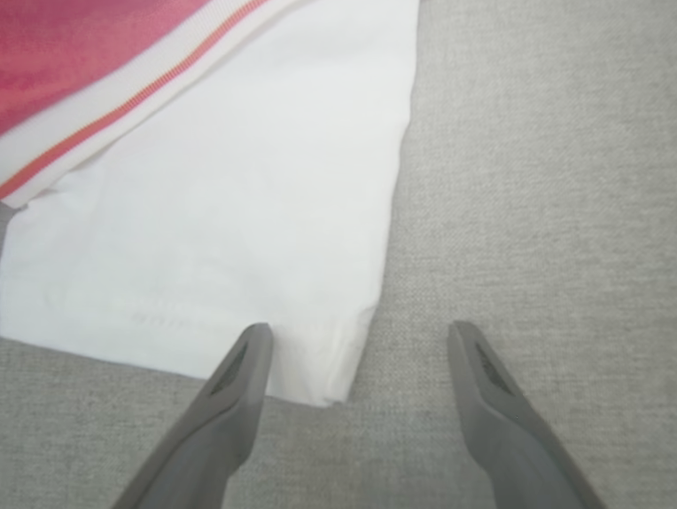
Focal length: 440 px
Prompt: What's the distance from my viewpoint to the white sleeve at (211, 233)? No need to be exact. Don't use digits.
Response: Twelve centimetres

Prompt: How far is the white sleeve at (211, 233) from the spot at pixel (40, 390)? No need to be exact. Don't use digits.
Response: Seven centimetres

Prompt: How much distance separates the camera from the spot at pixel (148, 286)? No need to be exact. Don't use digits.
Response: Twelve centimetres

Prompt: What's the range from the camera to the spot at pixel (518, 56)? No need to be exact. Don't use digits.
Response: Twelve centimetres

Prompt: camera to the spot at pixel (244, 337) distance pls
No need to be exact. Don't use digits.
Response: Ten centimetres

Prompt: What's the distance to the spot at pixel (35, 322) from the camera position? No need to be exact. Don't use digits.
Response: Thirteen centimetres

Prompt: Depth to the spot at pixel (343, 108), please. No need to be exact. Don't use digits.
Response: Twelve centimetres

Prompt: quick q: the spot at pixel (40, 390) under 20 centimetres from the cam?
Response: Yes

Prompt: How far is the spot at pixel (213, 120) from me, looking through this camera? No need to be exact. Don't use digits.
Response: Thirteen centimetres

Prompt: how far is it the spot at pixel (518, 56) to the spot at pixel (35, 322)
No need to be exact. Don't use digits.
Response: Fifteen centimetres

